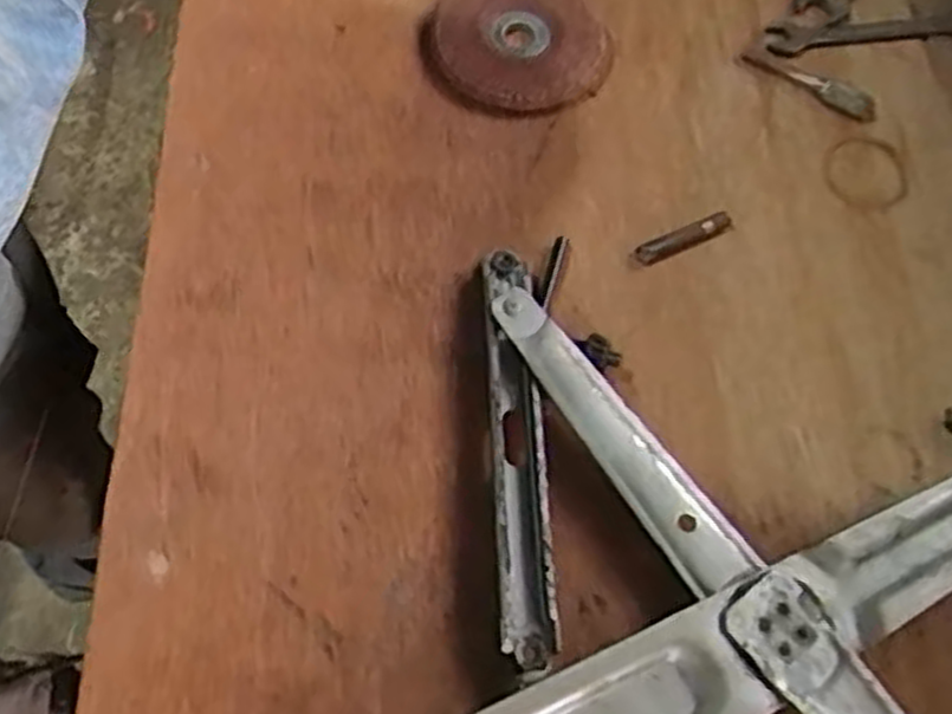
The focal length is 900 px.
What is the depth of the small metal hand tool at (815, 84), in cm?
43.9
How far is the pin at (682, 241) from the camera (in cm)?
39.7
